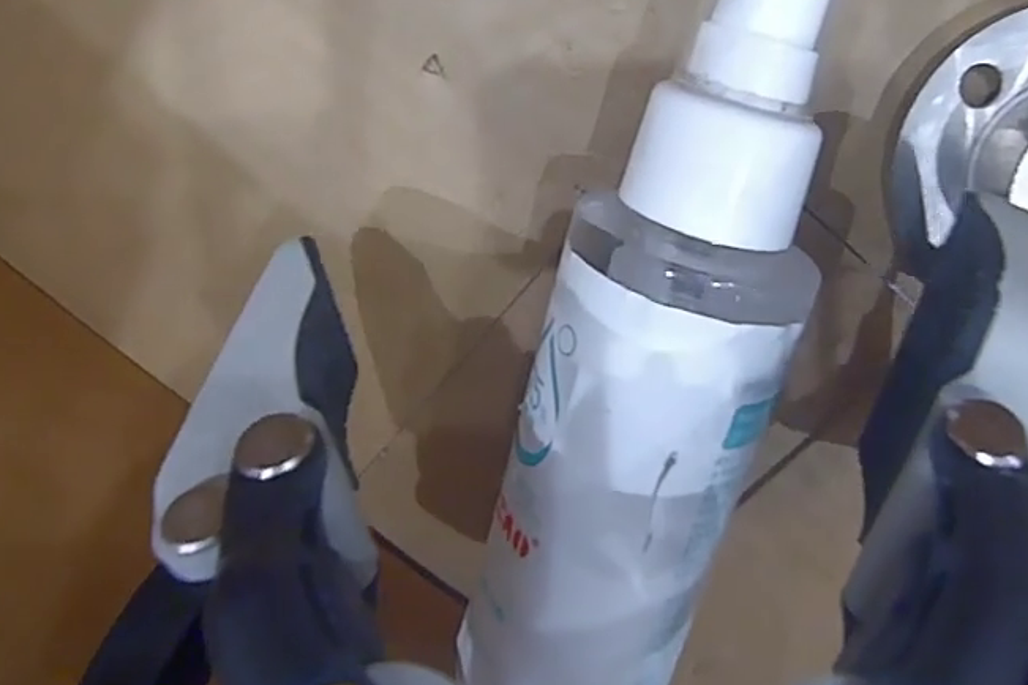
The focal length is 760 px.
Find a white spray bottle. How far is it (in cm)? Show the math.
Location: (686, 283)
Opposite edges: (554, 289), (792, 354)
Apparent span = sqrt((792 - 554)^2 + (354 - 289)^2) = 247 px
Actual span: about 3.4 cm
Distance = focal length * actual span / apparent span = 760 * 3.4 / 247 = 10.5 cm
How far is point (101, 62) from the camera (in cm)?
12.9
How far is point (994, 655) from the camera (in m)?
0.064
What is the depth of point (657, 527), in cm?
10.8
